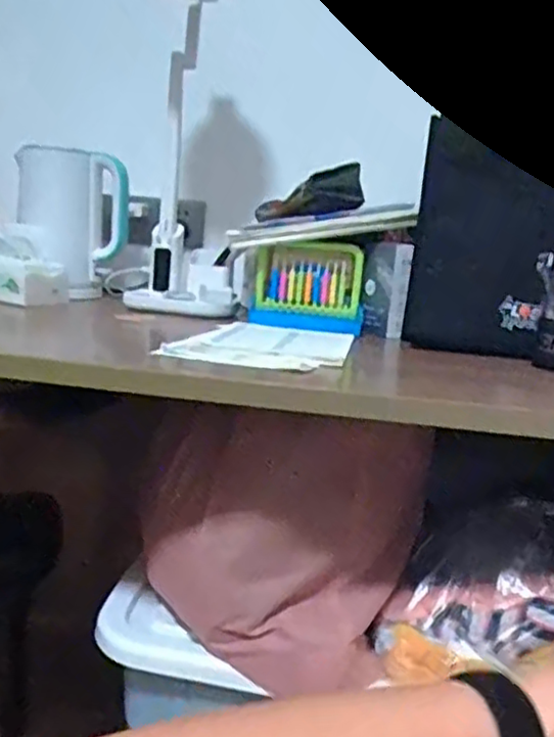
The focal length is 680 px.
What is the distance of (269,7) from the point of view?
4.034ft

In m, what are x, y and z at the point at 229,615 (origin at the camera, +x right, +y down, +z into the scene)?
(-0.053, 0.278, 0.762)

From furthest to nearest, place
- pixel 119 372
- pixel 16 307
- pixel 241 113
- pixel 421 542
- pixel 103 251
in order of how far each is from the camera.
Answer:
pixel 241 113, pixel 103 251, pixel 16 307, pixel 421 542, pixel 119 372

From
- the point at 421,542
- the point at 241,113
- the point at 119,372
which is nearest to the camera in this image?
the point at 119,372

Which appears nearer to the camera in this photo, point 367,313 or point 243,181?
point 367,313

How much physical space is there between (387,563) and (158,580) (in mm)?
277

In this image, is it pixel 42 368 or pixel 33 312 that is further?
pixel 33 312

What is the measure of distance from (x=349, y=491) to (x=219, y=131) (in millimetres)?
794

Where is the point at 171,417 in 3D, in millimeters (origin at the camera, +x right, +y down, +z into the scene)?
(-143, 67, 923)

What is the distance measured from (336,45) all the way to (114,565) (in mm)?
1106

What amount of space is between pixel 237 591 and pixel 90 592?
1.412 feet

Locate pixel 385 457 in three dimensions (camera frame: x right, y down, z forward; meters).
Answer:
(0.127, 0.104, 0.803)

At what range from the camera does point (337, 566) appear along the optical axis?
0.799m

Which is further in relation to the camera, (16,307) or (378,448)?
(16,307)

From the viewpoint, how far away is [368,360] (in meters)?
1.026

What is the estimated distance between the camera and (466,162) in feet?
3.106

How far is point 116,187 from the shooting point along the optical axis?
1189 mm

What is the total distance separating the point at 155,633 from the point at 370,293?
0.566 m

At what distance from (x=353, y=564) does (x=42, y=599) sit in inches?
20.48

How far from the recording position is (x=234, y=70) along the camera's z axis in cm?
124.3

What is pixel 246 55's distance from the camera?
124.9 cm

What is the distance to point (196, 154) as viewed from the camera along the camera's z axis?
1254 mm

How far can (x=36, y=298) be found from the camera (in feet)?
3.343
